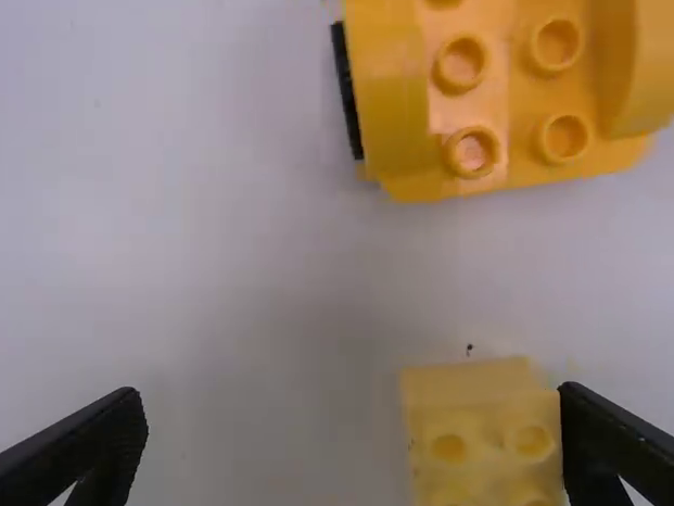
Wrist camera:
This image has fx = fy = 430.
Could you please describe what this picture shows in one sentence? Two yellow toy building pieces with round studs rest on a pale surface, with the dark tips of a gripper visible at the lower left and lower right.
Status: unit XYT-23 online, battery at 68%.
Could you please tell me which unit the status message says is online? The unit reported online is XYT-23.
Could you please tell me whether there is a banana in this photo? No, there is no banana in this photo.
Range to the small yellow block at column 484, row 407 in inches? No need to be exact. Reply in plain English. The depth is 3 in.
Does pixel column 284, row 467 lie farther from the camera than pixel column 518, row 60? Yes.
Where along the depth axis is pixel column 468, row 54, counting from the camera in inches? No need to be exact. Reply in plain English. About 3 in.
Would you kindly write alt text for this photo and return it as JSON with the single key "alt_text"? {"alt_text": "Close-up view of yellow studded toy bricks on a pale surface, between and above two dark gripper fingers."}
